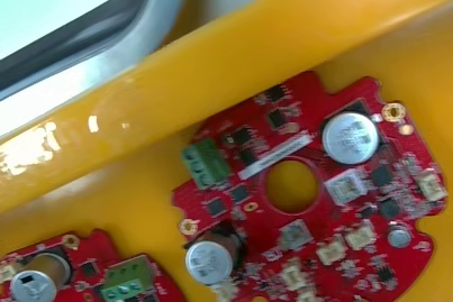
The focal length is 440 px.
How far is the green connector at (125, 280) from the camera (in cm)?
15.8
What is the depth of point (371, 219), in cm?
15.0
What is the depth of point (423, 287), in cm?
16.8
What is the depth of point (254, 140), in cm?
15.4
